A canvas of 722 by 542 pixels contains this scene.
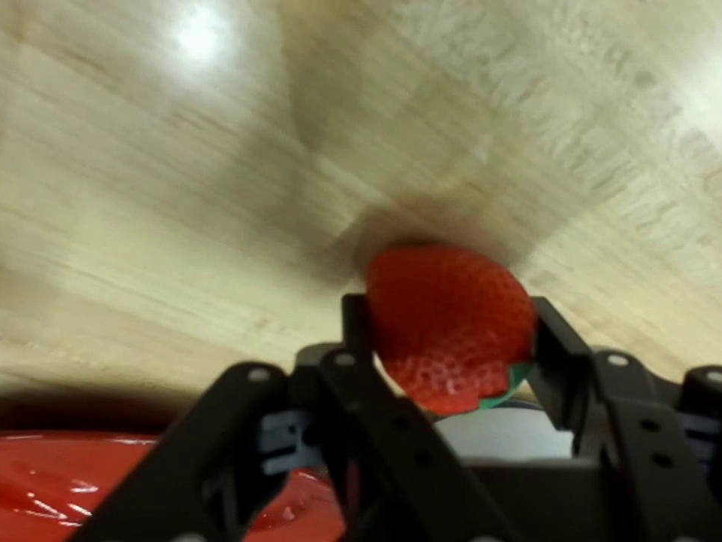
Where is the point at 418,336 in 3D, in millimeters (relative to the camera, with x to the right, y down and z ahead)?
(15, 17, 141)

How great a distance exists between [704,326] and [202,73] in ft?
0.59

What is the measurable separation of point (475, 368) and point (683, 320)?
0.10m

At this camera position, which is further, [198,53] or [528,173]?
[528,173]

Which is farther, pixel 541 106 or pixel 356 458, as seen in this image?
pixel 541 106

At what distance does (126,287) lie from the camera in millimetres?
174

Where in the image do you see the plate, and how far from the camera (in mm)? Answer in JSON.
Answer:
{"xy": [8, 482], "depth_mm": 317}

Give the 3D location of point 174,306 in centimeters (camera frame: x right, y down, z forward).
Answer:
(-6.3, 1.2, 18.4)

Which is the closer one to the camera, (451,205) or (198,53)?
(198,53)

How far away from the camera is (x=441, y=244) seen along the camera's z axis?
158 mm

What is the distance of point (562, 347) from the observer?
137 millimetres

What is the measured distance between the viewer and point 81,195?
141 mm

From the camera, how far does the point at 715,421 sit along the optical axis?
113 mm

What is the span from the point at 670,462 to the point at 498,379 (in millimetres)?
56

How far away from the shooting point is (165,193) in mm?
141

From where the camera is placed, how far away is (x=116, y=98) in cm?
11.8

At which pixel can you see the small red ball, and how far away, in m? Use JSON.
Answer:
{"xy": [445, 316], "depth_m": 0.140}

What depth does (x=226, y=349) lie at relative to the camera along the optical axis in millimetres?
207

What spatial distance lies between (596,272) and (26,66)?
0.515 feet
